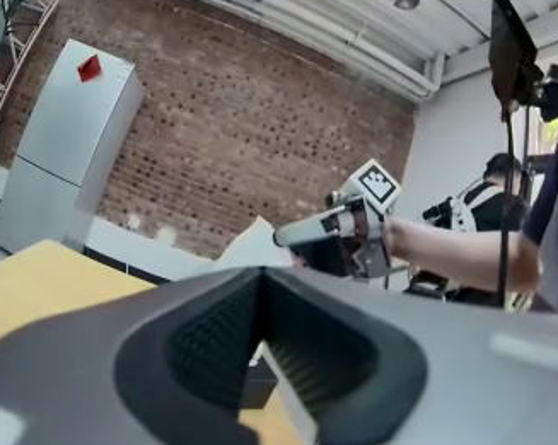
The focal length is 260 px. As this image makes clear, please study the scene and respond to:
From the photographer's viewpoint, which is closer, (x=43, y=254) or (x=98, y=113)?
(x=43, y=254)

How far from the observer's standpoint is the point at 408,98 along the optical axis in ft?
7.920

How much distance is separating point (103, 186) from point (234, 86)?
1385 millimetres

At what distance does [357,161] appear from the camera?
241.4 centimetres

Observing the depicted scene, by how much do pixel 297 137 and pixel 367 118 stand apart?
789 millimetres

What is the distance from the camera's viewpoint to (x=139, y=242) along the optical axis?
79.33 inches

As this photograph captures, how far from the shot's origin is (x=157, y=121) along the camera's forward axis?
1.859 metres

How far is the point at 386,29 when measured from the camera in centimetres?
191.9

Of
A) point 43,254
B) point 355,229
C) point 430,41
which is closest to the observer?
point 355,229

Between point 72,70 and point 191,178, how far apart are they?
1.209 m

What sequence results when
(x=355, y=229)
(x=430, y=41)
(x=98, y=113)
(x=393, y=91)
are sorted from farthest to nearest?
1. (x=393, y=91)
2. (x=430, y=41)
3. (x=98, y=113)
4. (x=355, y=229)

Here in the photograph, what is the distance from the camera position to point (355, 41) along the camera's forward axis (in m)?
1.766

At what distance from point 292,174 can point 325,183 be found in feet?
1.073

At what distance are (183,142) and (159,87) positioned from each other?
524 millimetres

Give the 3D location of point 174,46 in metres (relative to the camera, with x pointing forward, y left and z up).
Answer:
(1.745, 0.908, 1.476)

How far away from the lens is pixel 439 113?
7.276 feet

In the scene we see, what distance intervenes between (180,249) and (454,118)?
273.1 cm

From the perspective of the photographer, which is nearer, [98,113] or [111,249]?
[98,113]

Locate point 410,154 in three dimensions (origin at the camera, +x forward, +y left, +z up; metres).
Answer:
(2.540, -1.410, 0.656)

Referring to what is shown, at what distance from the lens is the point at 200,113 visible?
6.364 ft

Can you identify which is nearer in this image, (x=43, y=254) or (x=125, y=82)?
(x=43, y=254)

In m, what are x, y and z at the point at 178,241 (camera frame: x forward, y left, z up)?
(2.107, 0.828, -0.183)

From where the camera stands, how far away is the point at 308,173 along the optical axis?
2301mm
